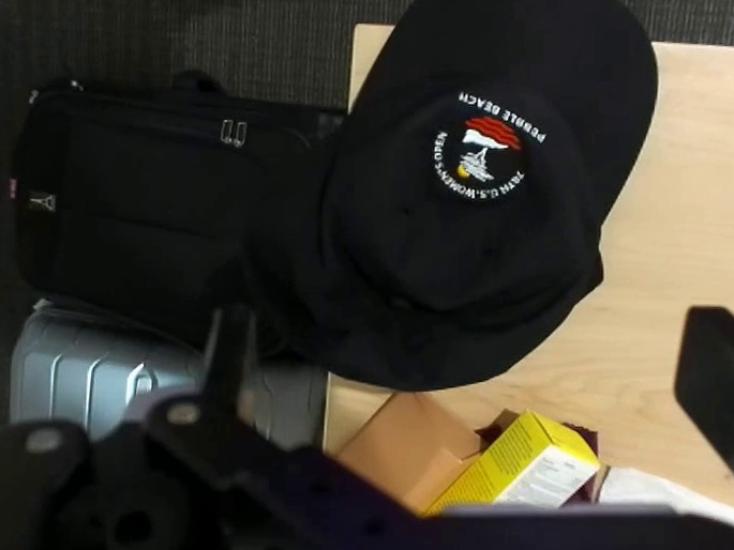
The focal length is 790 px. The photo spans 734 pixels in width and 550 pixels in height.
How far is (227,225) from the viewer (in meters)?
1.08

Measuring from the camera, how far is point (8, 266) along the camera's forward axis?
1370mm

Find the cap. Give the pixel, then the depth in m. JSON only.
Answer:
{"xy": [459, 181], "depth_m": 0.431}

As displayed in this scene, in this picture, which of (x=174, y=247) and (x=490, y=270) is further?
(x=174, y=247)

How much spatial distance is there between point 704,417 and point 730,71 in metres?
0.38

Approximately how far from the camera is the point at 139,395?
1.17 meters

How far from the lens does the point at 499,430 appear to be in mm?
536

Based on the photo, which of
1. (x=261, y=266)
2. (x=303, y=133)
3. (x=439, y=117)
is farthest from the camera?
(x=303, y=133)

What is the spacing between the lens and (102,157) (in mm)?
1100

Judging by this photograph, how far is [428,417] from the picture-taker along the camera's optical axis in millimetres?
510

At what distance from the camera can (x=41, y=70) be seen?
4.317 feet

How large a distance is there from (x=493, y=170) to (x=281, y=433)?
812mm

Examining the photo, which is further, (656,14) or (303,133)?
(656,14)

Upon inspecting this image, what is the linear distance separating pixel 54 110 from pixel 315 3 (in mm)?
436

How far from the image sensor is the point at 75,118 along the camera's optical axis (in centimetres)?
110.4

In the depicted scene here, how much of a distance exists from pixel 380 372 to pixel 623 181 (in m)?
0.18

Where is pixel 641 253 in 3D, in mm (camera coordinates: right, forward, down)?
(171, 504, -14)

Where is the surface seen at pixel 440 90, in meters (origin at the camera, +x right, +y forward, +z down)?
(0.040, 0.429, -0.101)
